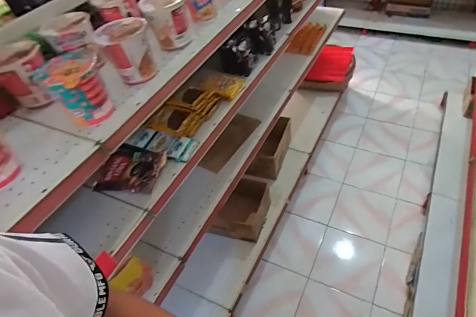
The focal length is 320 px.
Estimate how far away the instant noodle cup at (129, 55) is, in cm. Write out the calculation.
Endpoints: (118, 19), (132, 85)
Physical span ≈ 14.6 cm
Span in pixels = √((132 − 118)² + (85 − 19)²) = 67 px
Depth = focal length × physical span ÷ span in pixels = 320 × 14.6 ÷ 67 = 69.7 cm
